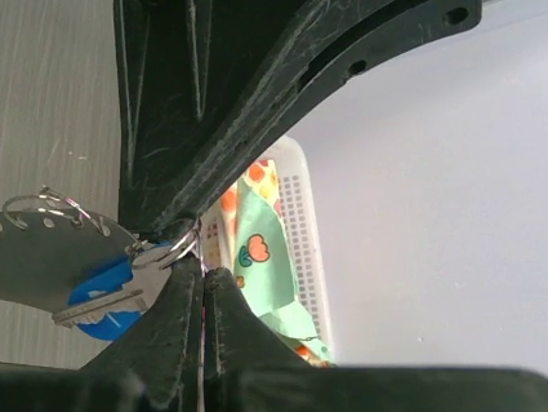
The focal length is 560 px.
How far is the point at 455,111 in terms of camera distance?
0.839 m

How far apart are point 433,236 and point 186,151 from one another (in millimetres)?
699

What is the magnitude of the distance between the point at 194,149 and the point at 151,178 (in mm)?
15

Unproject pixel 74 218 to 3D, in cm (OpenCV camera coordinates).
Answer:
(-5.6, 0.4, 15.1)

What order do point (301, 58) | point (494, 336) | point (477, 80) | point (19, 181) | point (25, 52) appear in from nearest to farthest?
point (301, 58), point (19, 181), point (25, 52), point (494, 336), point (477, 80)

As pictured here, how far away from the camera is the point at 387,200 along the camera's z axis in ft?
2.799

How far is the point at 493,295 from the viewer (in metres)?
0.747

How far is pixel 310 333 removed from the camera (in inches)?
27.74

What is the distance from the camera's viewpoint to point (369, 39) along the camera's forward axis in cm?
16.5

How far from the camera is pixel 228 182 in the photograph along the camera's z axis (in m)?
0.162

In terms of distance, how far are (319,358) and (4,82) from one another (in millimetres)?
491

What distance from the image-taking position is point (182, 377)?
7.1cm

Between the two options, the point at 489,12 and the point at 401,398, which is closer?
the point at 401,398

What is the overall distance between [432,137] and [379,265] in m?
0.203

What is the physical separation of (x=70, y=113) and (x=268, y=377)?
23.88 inches

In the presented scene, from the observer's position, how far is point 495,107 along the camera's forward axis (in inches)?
31.98

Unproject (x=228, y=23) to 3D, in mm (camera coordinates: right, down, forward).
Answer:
(-13, -52, 160)

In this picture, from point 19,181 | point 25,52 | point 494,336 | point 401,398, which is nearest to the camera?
point 401,398

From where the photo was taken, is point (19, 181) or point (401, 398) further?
point (19, 181)

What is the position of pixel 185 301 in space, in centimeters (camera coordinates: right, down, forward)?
(-1.8, 1.9, 10.9)

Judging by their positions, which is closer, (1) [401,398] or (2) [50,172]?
(1) [401,398]

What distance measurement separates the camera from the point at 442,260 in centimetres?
79.0

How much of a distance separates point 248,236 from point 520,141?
40.5cm
